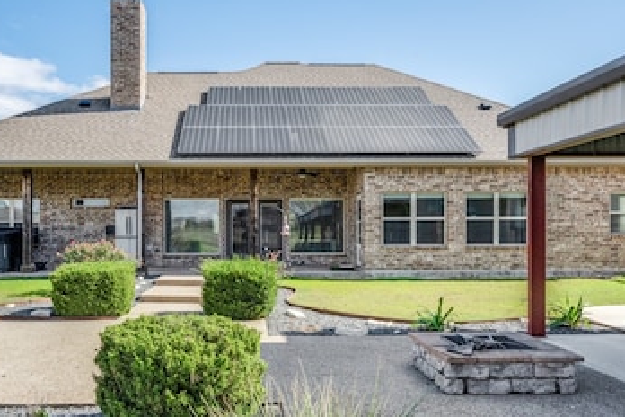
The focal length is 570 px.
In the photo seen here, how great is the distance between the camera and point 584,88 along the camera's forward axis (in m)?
5.64

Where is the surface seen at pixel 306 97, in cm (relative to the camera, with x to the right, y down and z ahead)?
(-28, -386, 2024)

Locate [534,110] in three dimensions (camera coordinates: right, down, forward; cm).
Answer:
(246, -109, 670)

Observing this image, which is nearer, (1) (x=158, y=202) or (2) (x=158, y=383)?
(2) (x=158, y=383)

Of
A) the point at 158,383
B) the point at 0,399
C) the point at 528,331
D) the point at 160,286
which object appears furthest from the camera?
the point at 160,286

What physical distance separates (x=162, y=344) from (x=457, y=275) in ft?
43.8

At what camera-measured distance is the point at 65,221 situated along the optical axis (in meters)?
16.8

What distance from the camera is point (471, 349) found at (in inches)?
213

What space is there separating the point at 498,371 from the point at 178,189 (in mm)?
13453

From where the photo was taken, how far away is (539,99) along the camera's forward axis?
652 centimetres

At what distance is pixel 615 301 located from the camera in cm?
1184

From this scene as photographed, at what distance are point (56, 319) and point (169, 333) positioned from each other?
6.01m

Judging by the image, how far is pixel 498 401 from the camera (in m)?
5.05

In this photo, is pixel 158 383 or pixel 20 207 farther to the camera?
pixel 20 207

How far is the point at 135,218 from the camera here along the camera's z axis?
16.8 m

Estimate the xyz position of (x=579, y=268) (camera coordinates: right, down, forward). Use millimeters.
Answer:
(7356, 1704, 16562)

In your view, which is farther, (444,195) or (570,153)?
(444,195)

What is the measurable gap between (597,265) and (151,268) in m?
12.7

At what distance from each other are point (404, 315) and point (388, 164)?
697cm

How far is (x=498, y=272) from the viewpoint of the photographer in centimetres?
1631

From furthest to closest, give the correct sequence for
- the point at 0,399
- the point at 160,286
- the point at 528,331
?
the point at 160,286
the point at 528,331
the point at 0,399

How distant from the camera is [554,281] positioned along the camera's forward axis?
15370mm

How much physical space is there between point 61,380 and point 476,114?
17384 millimetres
